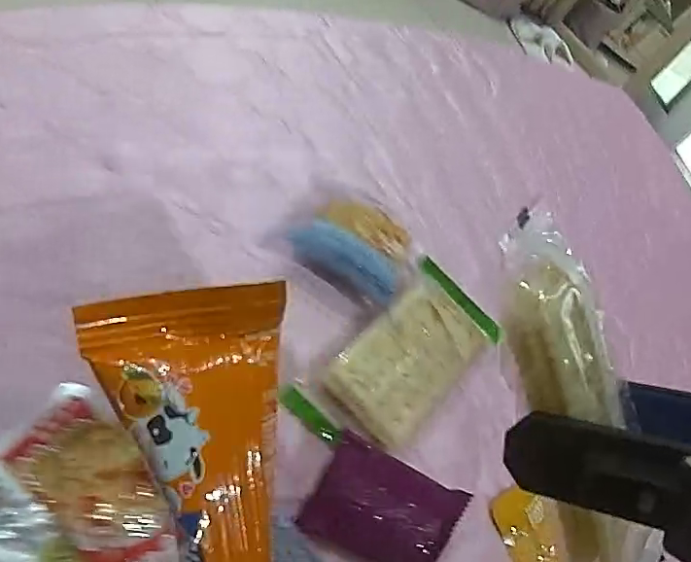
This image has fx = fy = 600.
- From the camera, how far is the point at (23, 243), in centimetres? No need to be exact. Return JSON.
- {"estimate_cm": 28}
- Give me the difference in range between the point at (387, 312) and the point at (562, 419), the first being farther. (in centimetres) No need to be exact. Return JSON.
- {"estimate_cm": 20}
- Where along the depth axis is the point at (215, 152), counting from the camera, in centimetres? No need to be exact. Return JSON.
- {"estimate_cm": 36}
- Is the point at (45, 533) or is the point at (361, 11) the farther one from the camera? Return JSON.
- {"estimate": "point at (361, 11)"}
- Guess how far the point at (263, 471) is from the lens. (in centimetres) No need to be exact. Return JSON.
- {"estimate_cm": 10}
